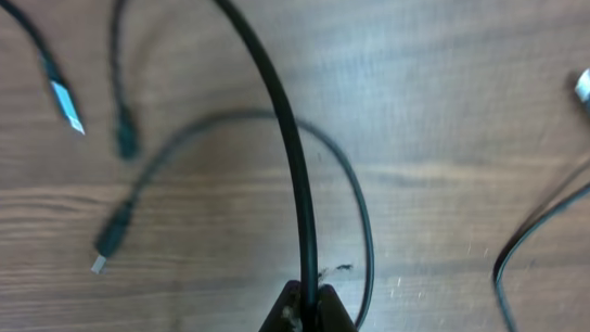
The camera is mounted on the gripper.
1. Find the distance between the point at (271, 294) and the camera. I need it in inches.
9.6
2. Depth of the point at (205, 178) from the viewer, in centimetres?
23.0
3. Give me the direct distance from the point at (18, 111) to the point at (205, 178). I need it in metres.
0.117
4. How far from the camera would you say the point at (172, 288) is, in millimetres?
244
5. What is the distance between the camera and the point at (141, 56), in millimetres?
217
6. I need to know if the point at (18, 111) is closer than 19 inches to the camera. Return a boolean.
True
